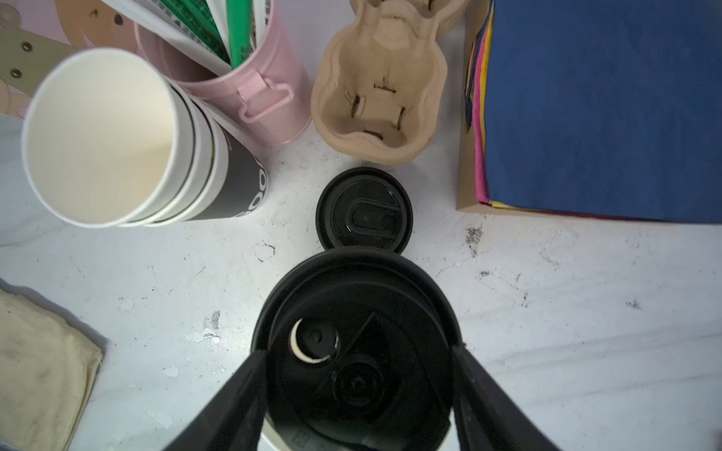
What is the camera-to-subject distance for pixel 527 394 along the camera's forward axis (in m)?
0.243

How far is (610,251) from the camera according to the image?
0.245 meters

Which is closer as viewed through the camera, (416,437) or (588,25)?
(416,437)

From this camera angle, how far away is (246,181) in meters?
0.211

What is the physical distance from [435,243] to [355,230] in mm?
90

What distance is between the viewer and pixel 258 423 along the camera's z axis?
6.4 cm

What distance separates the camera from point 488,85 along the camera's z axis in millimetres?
206

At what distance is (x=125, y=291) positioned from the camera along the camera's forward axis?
0.912 feet

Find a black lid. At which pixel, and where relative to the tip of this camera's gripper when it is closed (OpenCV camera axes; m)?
(358, 352), offset (0.000, -0.004, 0.000)

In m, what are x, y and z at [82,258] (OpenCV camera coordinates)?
(-0.309, 0.040, 0.284)

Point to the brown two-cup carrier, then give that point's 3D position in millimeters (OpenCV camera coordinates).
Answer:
(380, 98), at (24, -113, 252)

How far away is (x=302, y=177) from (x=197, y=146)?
0.432 feet

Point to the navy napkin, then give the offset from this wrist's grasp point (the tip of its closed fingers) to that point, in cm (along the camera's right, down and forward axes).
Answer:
(602, 109), offset (19.6, -13.3, 10.6)

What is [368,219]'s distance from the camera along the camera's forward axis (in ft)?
0.731

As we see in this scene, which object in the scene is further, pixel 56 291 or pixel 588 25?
pixel 56 291

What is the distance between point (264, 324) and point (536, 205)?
0.211 metres

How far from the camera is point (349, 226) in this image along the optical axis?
8.57 inches

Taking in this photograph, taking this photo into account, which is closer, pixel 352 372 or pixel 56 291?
pixel 352 372

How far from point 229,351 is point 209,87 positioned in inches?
9.31

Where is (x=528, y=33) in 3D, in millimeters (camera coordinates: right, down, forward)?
(141, -143, 207)
